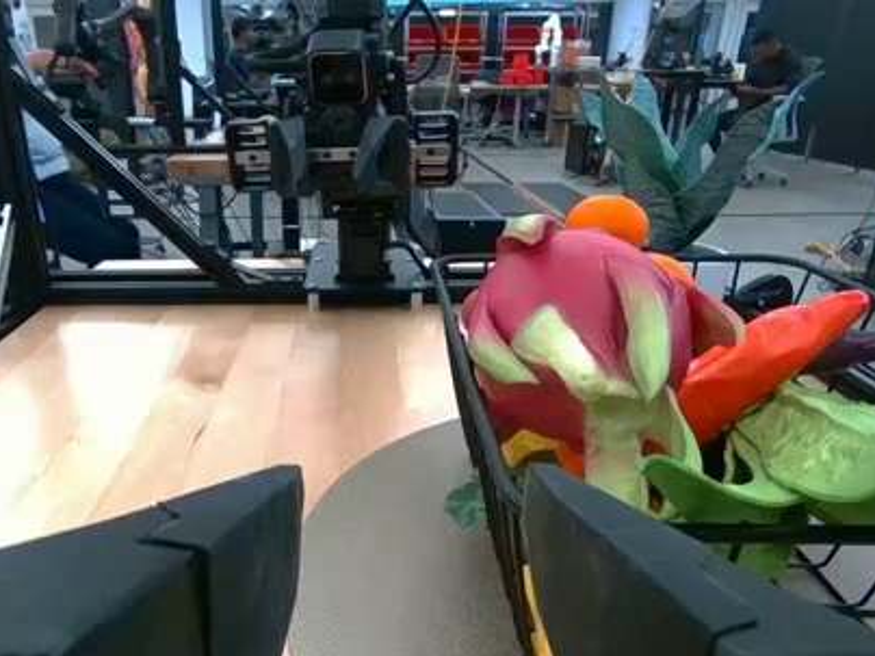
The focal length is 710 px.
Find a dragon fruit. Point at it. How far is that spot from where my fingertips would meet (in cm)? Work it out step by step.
Where the fingertips would meet: pixel (411, 512), depth ≈ 10.9 cm
Dragon fruit: pixel (588, 328), depth ≈ 24.3 cm
Ahead = object depth - fingertip depth = 24.3 - 10.9 = 13.4 cm
Right of the fingertips ≈ 7.4 cm
Down from the fingertips ≈ -4.1 cm
Distance = sqrt(ahead^2 + right^2 + down^2) = sqrt(13.4^2 + 7.4^2 + (-4.1)^2) = 15.8 cm
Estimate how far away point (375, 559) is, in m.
0.35
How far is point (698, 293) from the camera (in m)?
0.27
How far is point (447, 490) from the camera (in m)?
0.41
